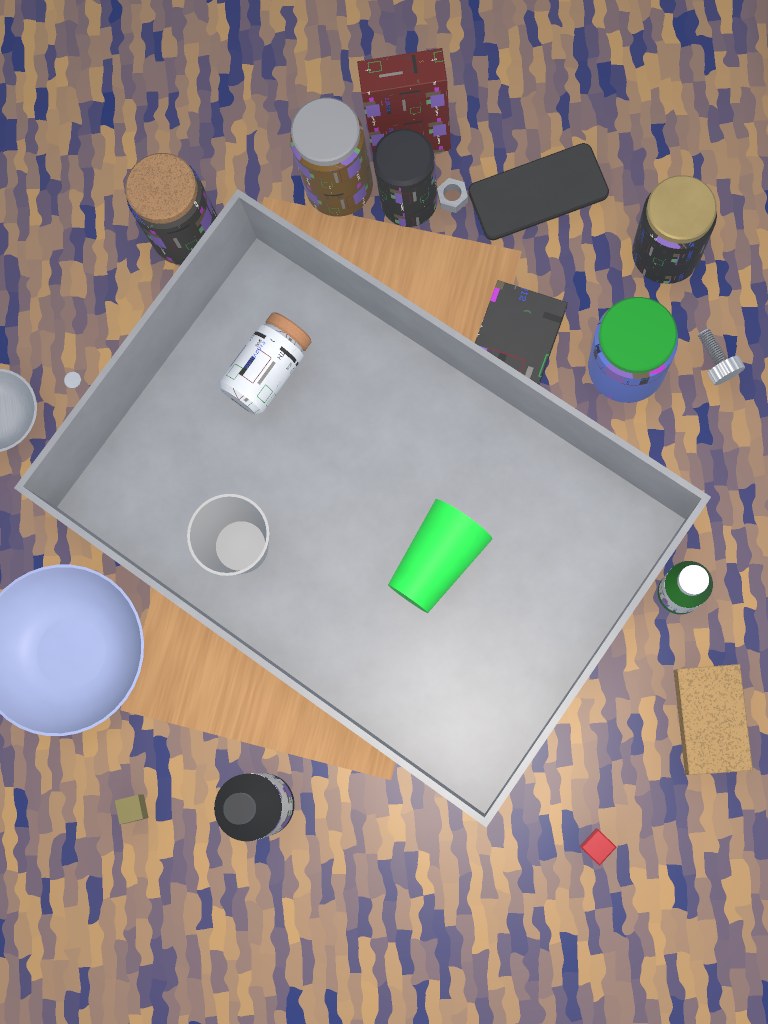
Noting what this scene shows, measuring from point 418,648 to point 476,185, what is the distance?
537mm

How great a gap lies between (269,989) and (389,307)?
0.738 m

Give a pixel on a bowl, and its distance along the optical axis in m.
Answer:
(66, 650), 1.533 m

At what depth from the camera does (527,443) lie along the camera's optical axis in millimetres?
1539

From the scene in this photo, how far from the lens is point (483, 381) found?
1.533 metres

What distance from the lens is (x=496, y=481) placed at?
1.534 metres

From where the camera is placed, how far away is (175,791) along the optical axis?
1500 millimetres

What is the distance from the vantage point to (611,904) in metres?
1.446

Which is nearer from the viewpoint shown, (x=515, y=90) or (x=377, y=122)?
(x=377, y=122)

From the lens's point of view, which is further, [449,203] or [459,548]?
[449,203]

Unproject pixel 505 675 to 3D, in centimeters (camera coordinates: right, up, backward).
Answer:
(13.1, -17.7, -149.4)

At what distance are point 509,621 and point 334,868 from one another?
1.062 feet

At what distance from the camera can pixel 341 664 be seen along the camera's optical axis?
4.952ft

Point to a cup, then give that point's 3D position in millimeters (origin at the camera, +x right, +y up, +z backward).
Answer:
[438, 555], at (57, -46, -1454)

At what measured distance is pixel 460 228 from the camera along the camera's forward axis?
62.78 inches

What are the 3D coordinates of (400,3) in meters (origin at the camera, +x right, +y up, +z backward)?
(0.020, 0.608, -1.652)

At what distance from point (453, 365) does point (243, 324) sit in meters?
0.247

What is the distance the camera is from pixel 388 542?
1530 millimetres

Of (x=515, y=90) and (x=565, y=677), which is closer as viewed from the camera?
(x=565, y=677)
